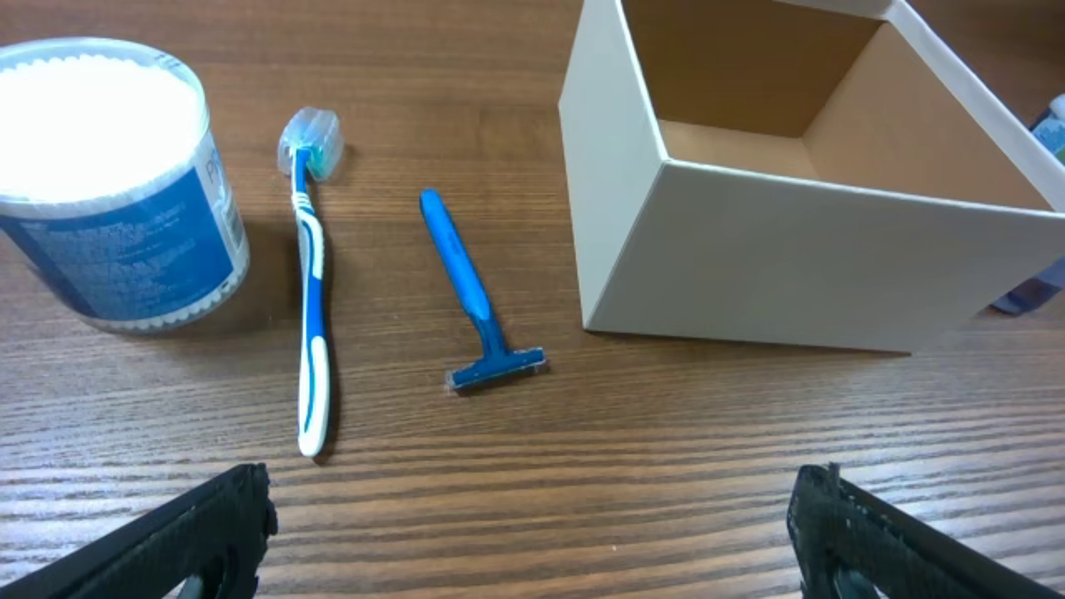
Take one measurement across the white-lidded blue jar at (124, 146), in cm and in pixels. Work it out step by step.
True size ≈ 10.8 cm
Edge pixels: (124, 42), (124, 330)
Size in the image = 330 - 42 = 288 px
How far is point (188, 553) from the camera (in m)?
0.07
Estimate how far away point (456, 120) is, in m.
0.34
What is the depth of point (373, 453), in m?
0.21
